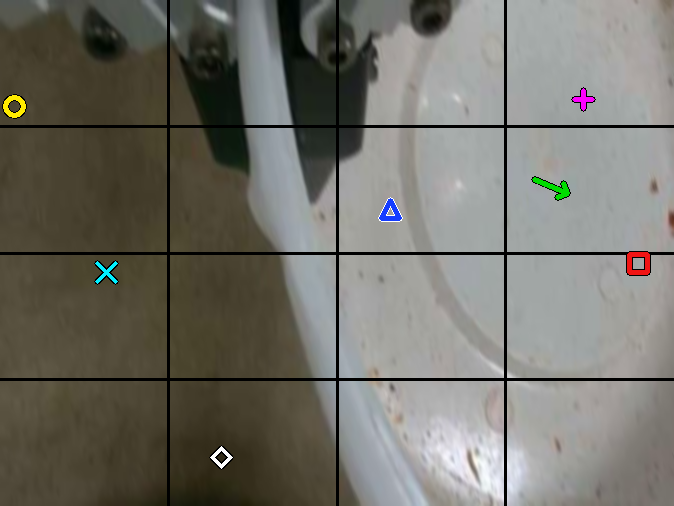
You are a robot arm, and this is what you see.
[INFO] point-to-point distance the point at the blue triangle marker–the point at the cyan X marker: 0.632 m.
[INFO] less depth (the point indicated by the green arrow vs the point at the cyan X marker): The point indicated by the green arrow.
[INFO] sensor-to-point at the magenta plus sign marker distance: 0.191 m.
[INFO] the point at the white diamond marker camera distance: 0.730 m.
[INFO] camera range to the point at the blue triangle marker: 0.172 m.
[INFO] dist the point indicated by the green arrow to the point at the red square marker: 0.036 m.
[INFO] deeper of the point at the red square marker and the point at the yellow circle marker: The point at the yellow circle marker.
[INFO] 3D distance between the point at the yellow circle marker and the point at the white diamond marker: 0.475 m.
